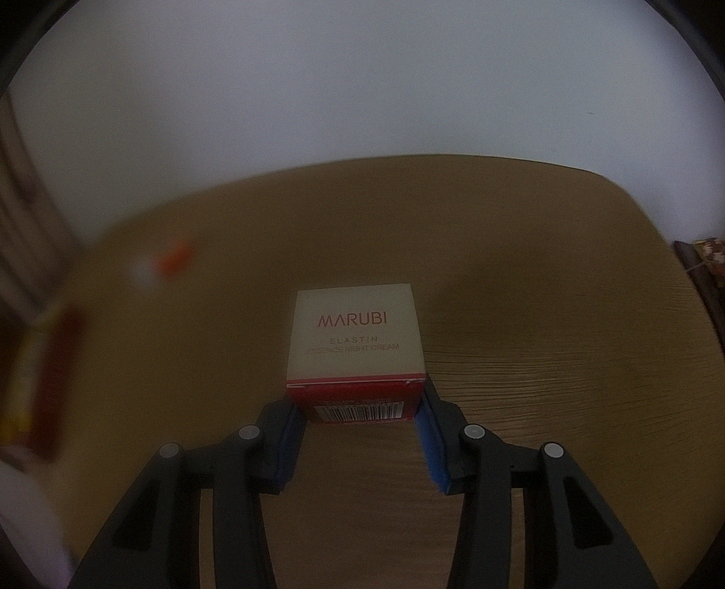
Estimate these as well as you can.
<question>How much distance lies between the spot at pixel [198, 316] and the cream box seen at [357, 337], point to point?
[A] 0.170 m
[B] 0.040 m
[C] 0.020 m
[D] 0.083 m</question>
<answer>A</answer>
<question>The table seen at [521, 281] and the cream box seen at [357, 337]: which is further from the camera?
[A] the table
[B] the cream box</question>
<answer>A</answer>
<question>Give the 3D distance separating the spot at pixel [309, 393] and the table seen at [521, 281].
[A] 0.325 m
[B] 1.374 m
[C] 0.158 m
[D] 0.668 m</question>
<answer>C</answer>
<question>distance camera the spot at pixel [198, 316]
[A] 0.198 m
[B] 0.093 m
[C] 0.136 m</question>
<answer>A</answer>
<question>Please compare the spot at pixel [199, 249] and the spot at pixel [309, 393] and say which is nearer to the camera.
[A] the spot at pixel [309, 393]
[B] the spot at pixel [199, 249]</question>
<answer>A</answer>
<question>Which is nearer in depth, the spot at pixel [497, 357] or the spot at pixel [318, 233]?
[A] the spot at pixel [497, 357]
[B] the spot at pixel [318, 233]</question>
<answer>A</answer>
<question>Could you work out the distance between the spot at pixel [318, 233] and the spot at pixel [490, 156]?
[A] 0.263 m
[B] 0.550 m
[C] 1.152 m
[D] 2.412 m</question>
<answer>A</answer>
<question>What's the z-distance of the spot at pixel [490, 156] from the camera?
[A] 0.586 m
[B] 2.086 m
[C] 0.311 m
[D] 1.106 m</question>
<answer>C</answer>
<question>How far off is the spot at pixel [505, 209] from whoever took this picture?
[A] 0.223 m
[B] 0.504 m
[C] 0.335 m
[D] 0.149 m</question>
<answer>A</answer>
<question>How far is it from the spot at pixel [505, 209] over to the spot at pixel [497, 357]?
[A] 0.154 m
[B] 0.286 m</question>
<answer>A</answer>
